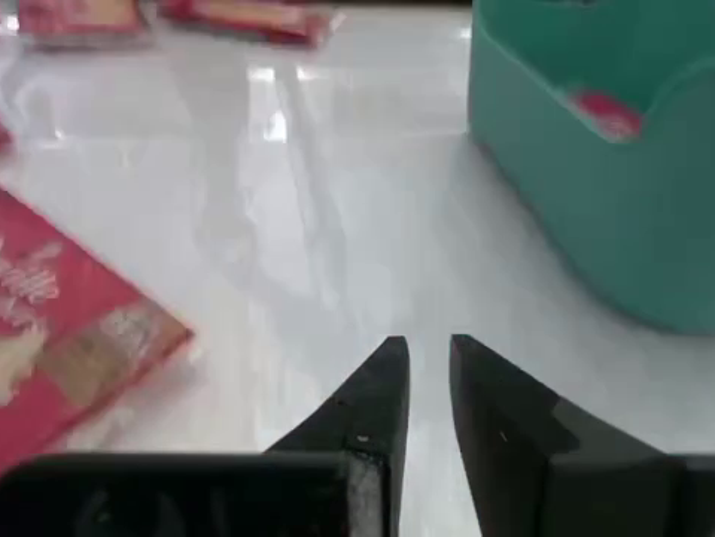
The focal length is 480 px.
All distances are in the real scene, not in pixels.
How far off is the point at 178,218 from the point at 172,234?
0.01 meters

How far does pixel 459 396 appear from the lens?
0.09 meters

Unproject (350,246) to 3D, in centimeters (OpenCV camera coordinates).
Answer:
(-0.3, -1.1, 25.7)

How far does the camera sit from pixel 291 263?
0.24 metres

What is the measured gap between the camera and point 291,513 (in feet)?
0.12

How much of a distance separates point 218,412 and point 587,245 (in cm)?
17.5

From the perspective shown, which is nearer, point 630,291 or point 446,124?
point 630,291

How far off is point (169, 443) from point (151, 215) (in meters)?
0.14

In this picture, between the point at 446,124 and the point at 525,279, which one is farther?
the point at 446,124

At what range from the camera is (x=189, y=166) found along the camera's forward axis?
304 millimetres

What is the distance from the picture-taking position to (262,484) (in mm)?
35

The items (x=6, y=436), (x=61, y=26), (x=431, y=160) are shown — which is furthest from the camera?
(x=61, y=26)

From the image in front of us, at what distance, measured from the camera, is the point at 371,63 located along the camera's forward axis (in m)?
0.47

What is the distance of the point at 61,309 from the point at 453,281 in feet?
0.56

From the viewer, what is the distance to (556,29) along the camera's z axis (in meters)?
0.36

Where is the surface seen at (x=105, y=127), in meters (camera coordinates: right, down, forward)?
(-0.170, -0.095, 0.332)

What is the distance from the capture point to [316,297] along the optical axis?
0.745 ft

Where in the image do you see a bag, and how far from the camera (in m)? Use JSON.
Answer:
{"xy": [3, 336], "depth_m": 0.180}
